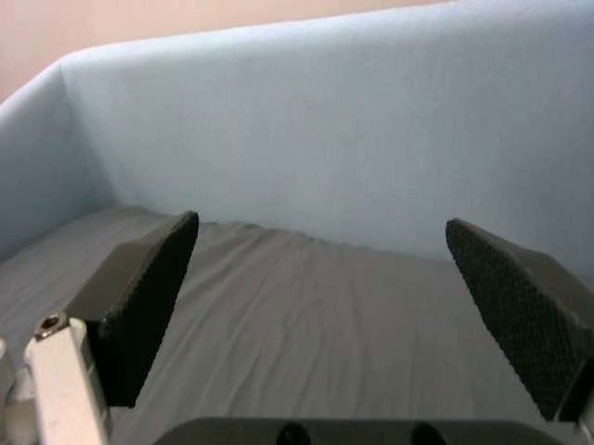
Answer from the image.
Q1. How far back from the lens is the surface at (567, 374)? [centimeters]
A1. 7.3 cm

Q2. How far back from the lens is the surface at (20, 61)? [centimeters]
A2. 109.4 cm

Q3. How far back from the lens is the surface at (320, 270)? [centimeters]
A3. 59.0 cm

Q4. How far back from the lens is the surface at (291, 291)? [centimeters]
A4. 54.7 cm

